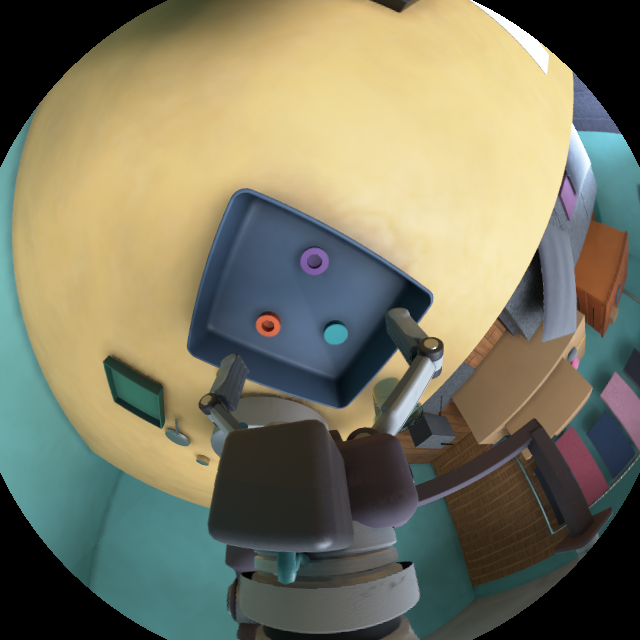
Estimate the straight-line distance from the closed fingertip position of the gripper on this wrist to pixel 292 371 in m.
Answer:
0.09

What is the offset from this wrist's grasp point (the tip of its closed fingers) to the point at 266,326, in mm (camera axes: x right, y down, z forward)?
(-45, -8, 67)

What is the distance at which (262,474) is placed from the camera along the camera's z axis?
0.095 ft

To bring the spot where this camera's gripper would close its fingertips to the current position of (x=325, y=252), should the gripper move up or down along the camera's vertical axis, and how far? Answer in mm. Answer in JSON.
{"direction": "up", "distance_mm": 67}

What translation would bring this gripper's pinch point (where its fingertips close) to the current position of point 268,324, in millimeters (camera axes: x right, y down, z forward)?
(-43, -10, 66)

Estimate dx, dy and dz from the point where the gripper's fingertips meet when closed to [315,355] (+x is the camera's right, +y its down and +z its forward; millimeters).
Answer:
(0, 23, 88)

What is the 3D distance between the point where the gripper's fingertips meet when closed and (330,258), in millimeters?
78

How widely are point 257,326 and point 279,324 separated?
2.0 cm

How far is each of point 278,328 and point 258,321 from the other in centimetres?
1.9

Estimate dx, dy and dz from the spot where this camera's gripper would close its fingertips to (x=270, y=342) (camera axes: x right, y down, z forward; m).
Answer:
(-0.044, 0.008, 0.077)

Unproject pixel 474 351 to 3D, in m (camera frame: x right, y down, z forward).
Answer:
(1.272, 0.259, 1.428)

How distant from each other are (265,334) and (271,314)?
0.02 m

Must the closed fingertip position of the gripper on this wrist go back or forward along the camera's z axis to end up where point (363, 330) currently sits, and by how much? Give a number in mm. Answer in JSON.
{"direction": "forward", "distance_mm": 77}

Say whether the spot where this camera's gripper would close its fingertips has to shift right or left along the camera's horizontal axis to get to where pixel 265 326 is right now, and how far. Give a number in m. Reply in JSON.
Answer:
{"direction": "left", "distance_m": 0.046}

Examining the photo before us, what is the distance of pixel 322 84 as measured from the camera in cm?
10.0

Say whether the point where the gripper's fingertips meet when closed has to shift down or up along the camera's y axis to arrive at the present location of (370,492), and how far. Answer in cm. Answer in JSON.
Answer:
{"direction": "down", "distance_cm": 2.6}

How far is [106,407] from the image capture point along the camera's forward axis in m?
0.28

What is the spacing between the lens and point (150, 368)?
8.94 inches

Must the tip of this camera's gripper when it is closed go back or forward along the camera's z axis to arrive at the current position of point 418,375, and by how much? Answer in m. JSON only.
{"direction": "back", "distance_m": 0.054}

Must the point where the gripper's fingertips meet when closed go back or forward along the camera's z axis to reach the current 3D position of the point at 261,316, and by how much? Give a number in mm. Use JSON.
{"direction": "forward", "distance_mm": 53}
